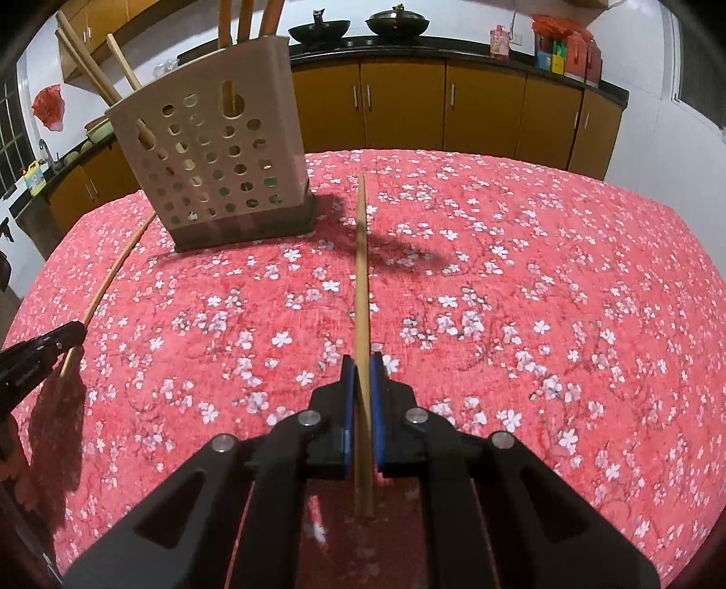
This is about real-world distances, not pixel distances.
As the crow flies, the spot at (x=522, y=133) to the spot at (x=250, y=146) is 147.1cm.
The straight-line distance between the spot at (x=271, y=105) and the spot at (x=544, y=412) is 21.7cm.
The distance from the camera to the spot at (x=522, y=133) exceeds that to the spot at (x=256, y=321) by 91.8cm.
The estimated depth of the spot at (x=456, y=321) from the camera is 14.3cm.
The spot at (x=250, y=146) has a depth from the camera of 14.5cm.
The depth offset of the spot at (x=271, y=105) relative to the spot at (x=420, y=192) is -10.5cm.
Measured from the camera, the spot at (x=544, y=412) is 10.4cm away.
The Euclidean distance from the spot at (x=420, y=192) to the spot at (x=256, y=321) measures 17.3cm.
